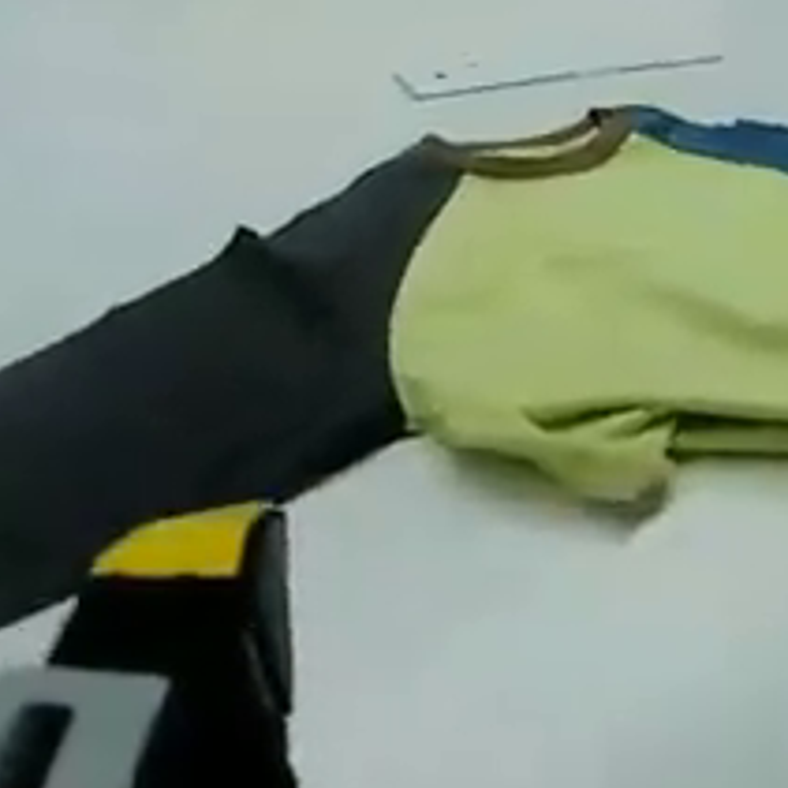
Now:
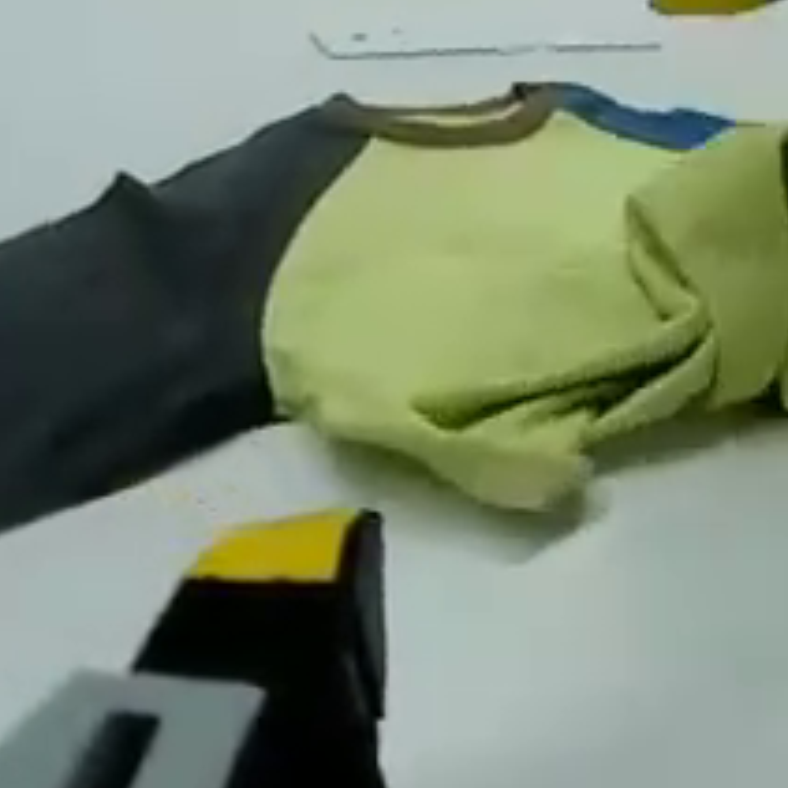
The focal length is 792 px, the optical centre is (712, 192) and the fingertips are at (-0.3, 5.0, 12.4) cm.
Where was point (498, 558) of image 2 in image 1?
[606, 542]
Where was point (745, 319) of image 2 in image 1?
out of view
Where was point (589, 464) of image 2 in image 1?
[683, 458]
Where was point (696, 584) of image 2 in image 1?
[781, 559]
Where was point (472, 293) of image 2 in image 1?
[573, 310]
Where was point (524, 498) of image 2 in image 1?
[620, 491]
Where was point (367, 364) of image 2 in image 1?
[485, 381]
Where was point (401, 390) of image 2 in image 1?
[514, 401]
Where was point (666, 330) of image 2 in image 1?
[751, 334]
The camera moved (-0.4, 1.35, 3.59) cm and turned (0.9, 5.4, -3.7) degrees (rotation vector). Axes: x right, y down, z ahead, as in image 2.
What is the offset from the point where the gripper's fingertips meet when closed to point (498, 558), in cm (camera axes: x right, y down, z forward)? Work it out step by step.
Same point in image 1: (606, 542)
Lens distortion: too large to triangulate
Estimated depth ≈ 19.1 cm
Right of the camera ≈ -5.7 cm
Down from the camera ≈ 9.9 cm
Offset = (right, down, depth) - fingertips = (-5.7, 9.9, 19.1) - (-0.3, 5.0, 12.4) = (-5.4, 4.9, 6.7) cm
Between the fingers? no
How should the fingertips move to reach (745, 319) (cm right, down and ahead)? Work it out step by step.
Same point in image 1: out of view, so can't triangulate
Estimated depth ≈ 26.4 cm
Right of the camera = (x - centre x) × depth / focal length = (745 - 712) × 26.4 / 792 = 1.1 cm
Down from the camera = (y - centre y) × depth / focal length = (319 - 192) × 26.4 / 792 = 4.2 cm
Offset = (right, down, depth) - fingertips = (1.1, 4.2, 26.4) - (-0.3, 5.0, 12.4) = (1.4, -0.8, 14.0) cm
Between the fingers? no
